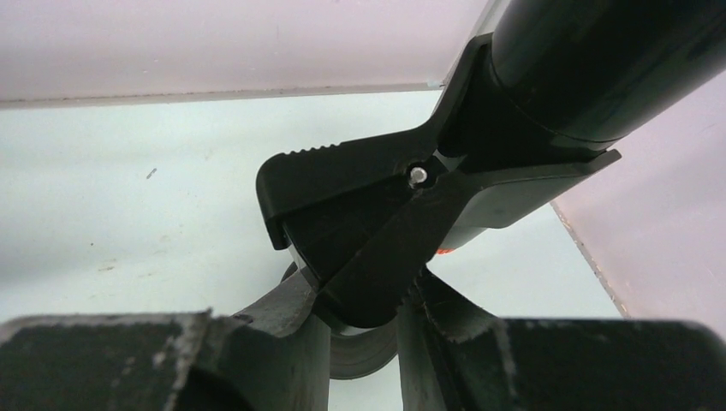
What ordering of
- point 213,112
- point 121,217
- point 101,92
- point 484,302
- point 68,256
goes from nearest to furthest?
point 68,256, point 121,217, point 484,302, point 213,112, point 101,92

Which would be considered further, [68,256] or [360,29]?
[360,29]

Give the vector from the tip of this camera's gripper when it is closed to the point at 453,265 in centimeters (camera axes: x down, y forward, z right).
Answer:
(4.1, 22.0, 8.8)

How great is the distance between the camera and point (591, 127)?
0.276 feet

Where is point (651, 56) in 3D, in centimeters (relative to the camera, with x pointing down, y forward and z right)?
(-2.8, 6.7, 5.3)

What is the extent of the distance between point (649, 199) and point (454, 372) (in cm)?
42.6

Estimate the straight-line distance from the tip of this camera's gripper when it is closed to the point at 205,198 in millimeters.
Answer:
235

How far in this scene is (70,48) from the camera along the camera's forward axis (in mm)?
360

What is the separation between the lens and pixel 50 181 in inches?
11.88

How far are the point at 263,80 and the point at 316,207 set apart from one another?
1.426ft

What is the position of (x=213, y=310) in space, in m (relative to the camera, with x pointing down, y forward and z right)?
(0.081, 0.286, -0.119)

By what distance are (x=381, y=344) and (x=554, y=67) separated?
26.5cm

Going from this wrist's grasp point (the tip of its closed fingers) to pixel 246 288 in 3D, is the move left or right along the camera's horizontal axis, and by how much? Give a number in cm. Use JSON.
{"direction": "left", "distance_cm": 9.8}

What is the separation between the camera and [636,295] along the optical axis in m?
0.40

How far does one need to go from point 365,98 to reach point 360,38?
80 mm

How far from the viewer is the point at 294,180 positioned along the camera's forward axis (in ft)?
0.28

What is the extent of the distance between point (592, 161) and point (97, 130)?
0.39 m

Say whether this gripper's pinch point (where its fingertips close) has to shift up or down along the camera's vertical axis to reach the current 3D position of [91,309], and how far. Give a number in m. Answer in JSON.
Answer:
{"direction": "down", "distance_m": 0.057}

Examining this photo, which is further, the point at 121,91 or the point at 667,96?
the point at 121,91

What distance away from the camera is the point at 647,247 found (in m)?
0.38

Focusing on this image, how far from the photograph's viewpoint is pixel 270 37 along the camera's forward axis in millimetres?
423

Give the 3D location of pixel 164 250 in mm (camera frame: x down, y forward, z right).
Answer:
(35, 299, -164)

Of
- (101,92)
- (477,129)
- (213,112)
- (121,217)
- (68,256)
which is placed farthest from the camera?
(101,92)

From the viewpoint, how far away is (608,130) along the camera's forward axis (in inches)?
3.36

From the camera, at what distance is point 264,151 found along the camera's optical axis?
0.38 m

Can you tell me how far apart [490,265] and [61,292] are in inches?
14.56

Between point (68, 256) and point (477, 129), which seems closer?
point (477, 129)
